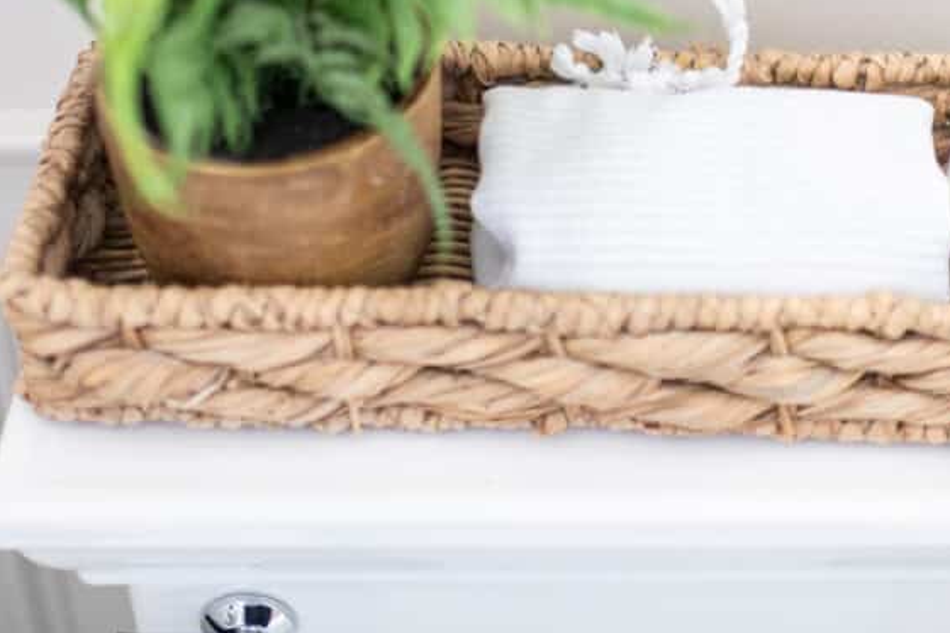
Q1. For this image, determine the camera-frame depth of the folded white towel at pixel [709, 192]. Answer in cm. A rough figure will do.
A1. 77 cm.

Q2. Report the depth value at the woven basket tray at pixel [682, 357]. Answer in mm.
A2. 726 mm.

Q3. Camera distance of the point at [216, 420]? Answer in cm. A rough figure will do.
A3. 74 cm.

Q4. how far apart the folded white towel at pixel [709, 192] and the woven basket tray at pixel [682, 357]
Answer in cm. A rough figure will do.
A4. 7 cm.

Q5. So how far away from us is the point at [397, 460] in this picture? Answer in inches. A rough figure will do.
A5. 29 in.

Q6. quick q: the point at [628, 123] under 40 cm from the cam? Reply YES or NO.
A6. NO.

